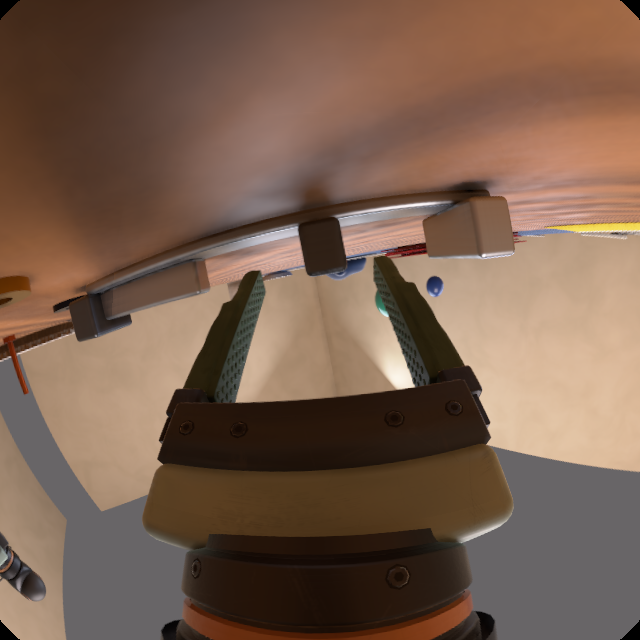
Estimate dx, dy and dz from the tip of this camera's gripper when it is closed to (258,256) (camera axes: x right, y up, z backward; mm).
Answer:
(-50, 24, -45)

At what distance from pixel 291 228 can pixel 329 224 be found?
0.015 metres

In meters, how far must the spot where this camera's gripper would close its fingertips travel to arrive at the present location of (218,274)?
0.224

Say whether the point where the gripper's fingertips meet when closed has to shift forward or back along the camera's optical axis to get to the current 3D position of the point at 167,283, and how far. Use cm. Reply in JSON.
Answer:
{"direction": "back", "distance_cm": 7.6}

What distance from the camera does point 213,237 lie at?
7.9 cm

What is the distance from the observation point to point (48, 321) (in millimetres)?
180

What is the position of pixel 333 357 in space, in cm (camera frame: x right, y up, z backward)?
(18.9, -52.5, -367.8)

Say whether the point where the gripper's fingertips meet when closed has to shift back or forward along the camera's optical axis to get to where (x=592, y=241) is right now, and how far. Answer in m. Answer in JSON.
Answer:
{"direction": "forward", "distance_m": 0.901}

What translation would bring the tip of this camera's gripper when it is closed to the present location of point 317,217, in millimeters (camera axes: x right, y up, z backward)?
(1, 2, 90)

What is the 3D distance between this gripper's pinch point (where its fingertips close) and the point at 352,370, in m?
3.375

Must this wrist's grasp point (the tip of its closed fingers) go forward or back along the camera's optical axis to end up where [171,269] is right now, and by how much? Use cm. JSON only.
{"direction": "back", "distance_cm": 7.7}

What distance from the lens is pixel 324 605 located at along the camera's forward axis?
0.019 m

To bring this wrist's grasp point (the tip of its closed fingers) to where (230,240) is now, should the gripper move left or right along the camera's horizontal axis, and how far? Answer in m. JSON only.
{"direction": "left", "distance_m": 0.027}

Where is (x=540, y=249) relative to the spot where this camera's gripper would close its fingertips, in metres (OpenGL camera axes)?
(1.616, 0.487, -1.250)

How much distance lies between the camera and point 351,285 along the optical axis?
119.63 inches

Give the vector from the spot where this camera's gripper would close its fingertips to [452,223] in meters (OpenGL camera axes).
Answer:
(0.044, 0.002, 0.091)

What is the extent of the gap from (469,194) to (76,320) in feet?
0.557

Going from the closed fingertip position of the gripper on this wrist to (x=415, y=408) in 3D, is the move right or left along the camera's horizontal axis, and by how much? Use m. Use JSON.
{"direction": "right", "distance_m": 0.024}

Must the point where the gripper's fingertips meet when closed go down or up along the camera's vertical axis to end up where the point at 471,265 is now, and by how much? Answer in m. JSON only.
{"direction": "up", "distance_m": 0.421}
